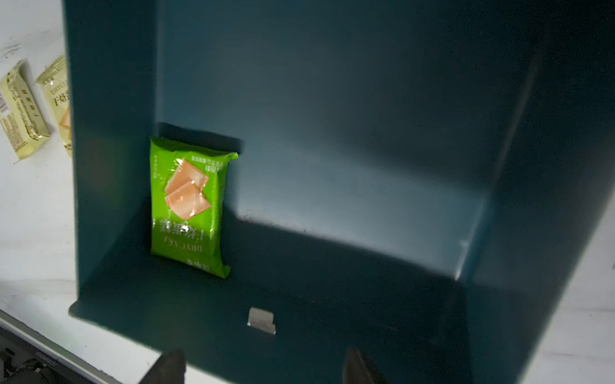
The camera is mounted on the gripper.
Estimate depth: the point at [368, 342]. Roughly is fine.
0.18 meters

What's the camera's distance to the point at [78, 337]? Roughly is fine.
0.32 meters

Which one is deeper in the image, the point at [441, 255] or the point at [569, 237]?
the point at [441, 255]

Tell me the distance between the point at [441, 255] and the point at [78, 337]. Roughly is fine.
0.39 meters

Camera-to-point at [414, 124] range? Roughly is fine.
0.17 meters

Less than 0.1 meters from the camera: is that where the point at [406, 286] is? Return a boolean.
false

